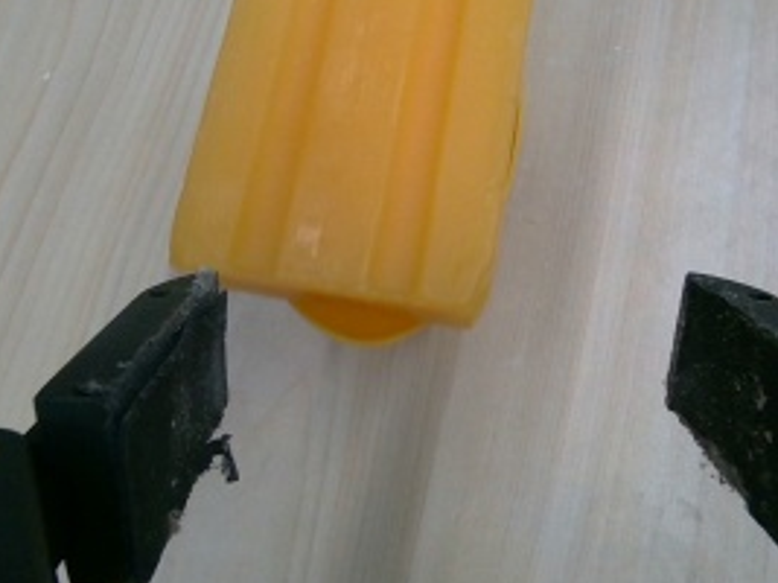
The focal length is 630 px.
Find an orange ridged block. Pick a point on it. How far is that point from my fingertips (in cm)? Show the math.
Where the fingertips would meet: pixel (447, 313), depth ~ 11.4 cm
Orange ridged block: pixel (339, 217), depth ~ 13.5 cm
Forward = object depth - fingertip depth = 13.5 - 11.4 = 2.1 cm
Right of the fingertips ~ -2.1 cm
Down from the fingertips ~ -1.9 cm
Straight-line distance = sqrt(forward**2 + right**2 + down**2) = sqrt(2.1**2 + (-2.1)**2 + (-1.9)**2) = 3.5 cm
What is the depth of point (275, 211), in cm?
13.7
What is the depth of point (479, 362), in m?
0.21
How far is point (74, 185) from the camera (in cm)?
23.9
